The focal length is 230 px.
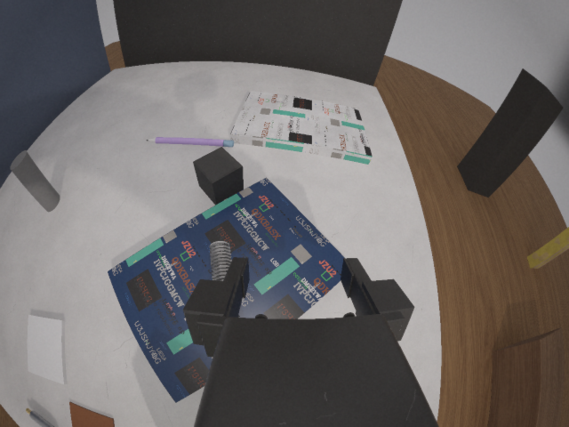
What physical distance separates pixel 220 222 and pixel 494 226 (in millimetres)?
1929

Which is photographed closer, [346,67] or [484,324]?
[346,67]

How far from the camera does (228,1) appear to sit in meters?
0.34

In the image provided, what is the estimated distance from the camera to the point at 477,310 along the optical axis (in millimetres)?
837

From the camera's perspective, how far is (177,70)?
38.4 centimetres

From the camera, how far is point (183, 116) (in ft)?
0.94

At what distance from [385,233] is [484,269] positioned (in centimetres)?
140.4

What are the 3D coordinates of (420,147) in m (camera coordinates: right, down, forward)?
(1.082, -0.529, 1.543)

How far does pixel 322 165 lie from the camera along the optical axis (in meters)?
0.26

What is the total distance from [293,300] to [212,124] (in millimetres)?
240

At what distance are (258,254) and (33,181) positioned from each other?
26.7 centimetres

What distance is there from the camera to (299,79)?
0.39m

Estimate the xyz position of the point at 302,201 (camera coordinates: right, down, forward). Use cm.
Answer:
(1.8, -1.2, 22.3)

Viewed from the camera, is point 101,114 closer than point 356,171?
No

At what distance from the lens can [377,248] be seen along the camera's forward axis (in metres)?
0.20

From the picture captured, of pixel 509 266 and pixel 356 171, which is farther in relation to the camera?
pixel 509 266

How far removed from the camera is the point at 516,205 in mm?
1406

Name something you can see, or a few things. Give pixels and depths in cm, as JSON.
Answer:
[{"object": "book", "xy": [183, 259], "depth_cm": 16.6}, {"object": "pen", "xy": [192, 141], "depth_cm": 24.6}, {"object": "block", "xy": [219, 175], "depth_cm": 18.2}, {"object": "cylinder", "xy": [35, 181], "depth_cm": 14.0}]
